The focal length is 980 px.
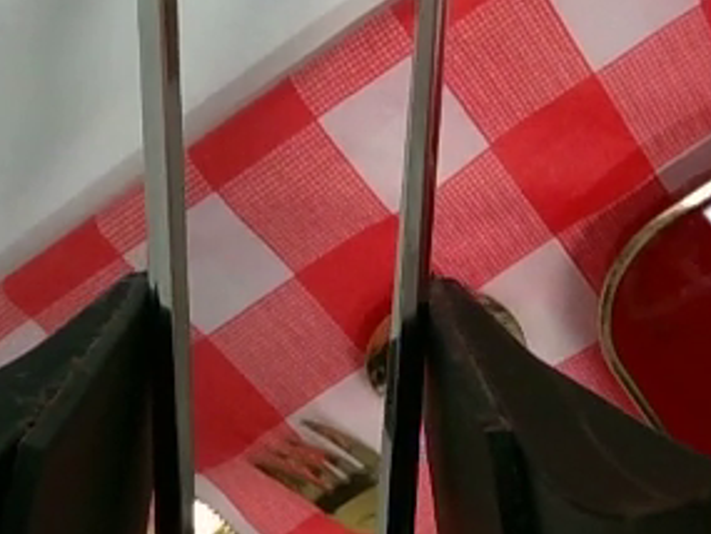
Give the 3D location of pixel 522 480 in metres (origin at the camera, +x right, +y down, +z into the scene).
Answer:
(0.012, 0.016, 0.074)

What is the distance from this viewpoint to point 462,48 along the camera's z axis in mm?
218

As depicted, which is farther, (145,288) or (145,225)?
(145,225)

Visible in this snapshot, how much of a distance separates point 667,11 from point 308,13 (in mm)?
82

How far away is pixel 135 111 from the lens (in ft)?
0.744

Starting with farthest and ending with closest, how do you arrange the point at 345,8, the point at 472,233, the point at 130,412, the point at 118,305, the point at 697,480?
the point at 472,233 → the point at 345,8 → the point at 118,305 → the point at 130,412 → the point at 697,480

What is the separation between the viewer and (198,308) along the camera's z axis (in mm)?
244

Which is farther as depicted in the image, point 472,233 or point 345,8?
point 472,233

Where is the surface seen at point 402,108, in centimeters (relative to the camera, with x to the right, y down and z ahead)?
(1.1, -3.7, 22.3)

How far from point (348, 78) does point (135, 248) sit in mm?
65

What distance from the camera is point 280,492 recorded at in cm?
27.3

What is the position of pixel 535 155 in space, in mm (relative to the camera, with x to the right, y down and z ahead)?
(43, -27, 234)

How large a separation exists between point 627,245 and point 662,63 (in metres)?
0.043

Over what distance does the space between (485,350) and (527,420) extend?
0.022 m

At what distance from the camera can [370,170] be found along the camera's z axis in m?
0.230

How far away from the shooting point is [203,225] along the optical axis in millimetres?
233

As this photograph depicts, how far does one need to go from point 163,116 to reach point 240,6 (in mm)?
31

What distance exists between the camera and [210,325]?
24.7 cm

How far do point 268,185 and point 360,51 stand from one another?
1.52 inches

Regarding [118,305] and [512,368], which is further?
[118,305]

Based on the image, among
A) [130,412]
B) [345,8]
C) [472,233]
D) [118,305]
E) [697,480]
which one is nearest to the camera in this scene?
[697,480]

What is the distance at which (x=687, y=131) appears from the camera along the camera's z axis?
0.772 feet

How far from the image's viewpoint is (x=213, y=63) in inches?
8.80
